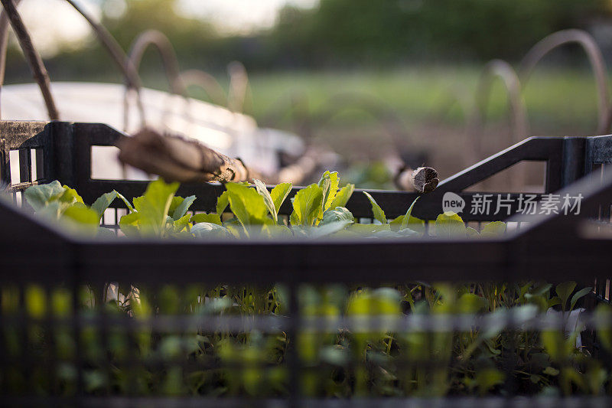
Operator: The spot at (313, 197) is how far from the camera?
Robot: Close to 23.4 in.
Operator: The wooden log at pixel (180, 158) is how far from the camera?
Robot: Close to 19.3 in.
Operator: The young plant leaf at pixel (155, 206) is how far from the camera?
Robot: Close to 20.6 in.
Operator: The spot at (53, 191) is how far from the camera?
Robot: Close to 22.2 in.
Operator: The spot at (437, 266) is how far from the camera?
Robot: Close to 16.2 in.
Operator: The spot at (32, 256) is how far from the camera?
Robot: Close to 16.1 in.
